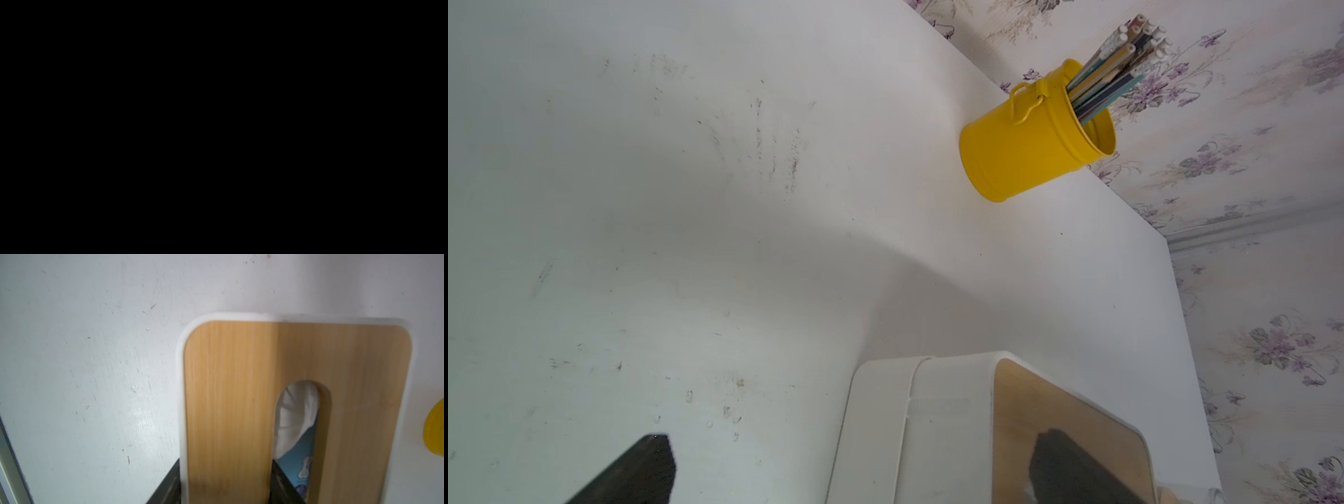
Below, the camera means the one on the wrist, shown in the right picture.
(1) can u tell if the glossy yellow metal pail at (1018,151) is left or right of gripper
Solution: Right.
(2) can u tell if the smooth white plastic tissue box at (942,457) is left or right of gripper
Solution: Right.
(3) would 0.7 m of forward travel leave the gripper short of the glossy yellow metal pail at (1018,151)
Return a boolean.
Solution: False
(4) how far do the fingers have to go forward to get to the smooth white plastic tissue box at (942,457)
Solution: 0.053 m.
